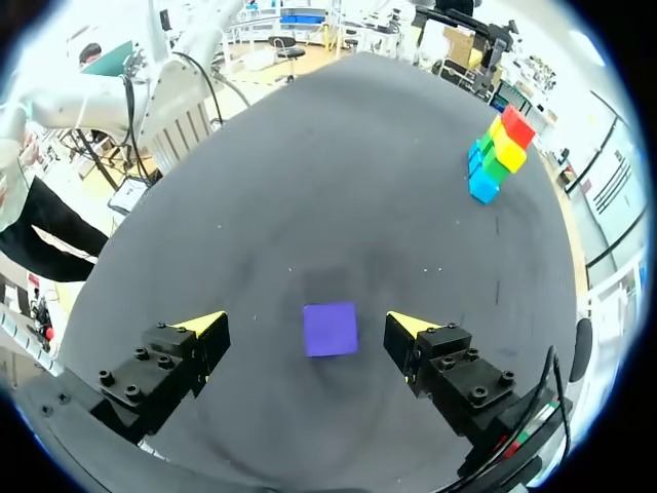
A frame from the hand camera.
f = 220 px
**Question:** Is pixel (x=294, y=204) nearer the camera than pixel (x=424, y=375), or is it the reverse? Answer in JSON.
**Answer:** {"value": "pixel (x=424, y=375)"}

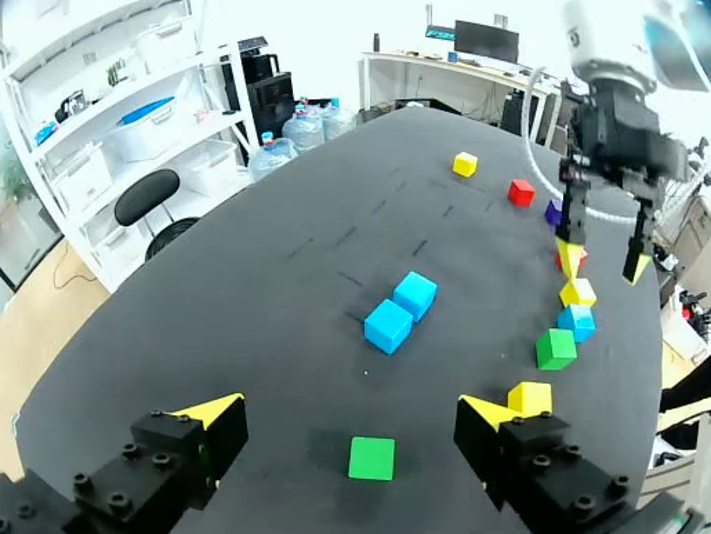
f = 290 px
**Question:** Is pixel (x=329, y=106) nearer the camera than pixel (x=250, y=494), or is it the reverse? Answer in JSON.
**Answer:** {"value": "pixel (x=250, y=494)"}

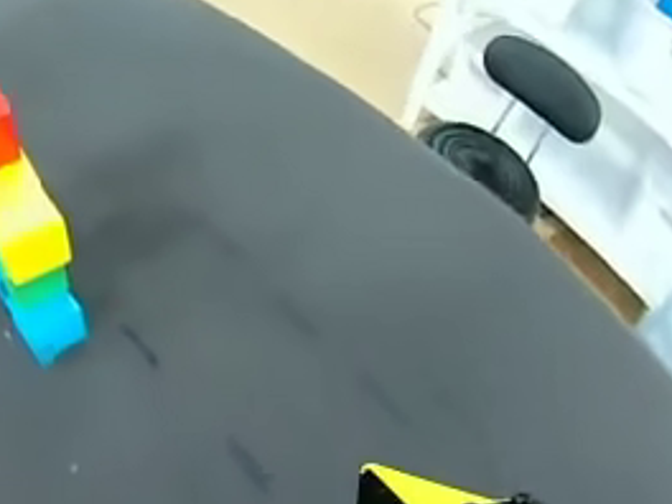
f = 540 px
**Question:** Is pixel (x=579, y=240) nearer the camera than pixel (x=464, y=370), or is it the reverse? Answer in JSON.
**Answer:** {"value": "pixel (x=464, y=370)"}

